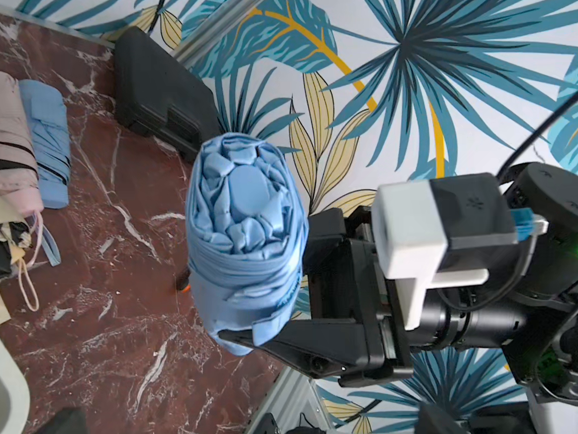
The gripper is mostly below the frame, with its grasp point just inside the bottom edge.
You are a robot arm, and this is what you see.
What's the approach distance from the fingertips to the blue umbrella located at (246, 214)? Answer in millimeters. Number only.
56
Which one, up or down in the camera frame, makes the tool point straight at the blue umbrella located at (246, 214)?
up
